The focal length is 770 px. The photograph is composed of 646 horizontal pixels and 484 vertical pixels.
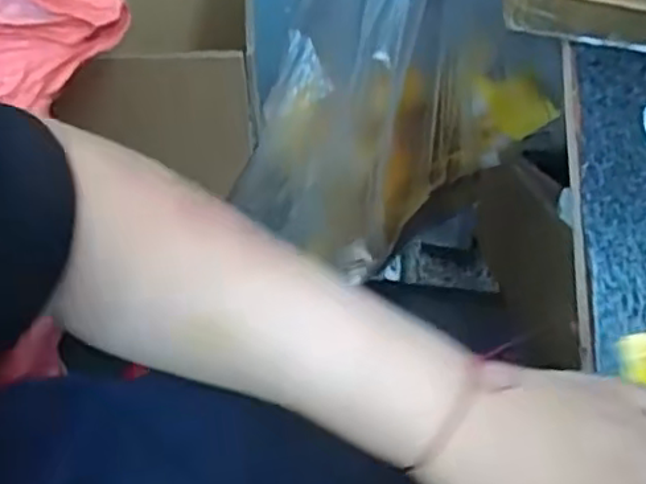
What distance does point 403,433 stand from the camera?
1.131 ft

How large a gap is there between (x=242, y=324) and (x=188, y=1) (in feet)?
2.661

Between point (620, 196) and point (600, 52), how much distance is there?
115 mm

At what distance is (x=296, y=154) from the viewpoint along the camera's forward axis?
2.651 feet

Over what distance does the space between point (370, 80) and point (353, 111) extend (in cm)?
4.8

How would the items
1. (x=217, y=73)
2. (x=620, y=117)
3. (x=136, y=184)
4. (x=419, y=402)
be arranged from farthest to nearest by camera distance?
(x=217, y=73) > (x=620, y=117) > (x=136, y=184) > (x=419, y=402)

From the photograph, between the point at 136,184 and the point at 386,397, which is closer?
the point at 386,397

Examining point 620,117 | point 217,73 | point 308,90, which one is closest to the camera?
point 620,117

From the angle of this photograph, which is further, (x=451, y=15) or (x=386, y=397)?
(x=451, y=15)

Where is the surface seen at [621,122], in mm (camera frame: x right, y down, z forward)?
(193, -77, 499)

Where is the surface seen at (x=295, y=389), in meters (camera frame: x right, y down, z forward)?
(-0.013, 0.069, 0.357)

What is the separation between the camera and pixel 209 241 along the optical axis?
37.3 cm

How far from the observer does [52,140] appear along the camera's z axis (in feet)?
1.196

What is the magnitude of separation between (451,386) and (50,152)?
212mm

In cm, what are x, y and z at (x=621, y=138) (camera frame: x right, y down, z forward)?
(19.1, -6.6, 49.2)

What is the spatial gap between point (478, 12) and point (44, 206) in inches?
20.26

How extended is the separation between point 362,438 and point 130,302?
0.123 meters

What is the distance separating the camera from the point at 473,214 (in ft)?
3.789

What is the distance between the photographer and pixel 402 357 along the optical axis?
34.6cm

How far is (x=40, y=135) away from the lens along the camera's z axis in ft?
1.192

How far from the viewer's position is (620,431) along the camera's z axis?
34.8 centimetres

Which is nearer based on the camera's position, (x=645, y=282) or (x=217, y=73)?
(x=645, y=282)

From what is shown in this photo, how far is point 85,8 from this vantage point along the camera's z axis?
19.63 inches
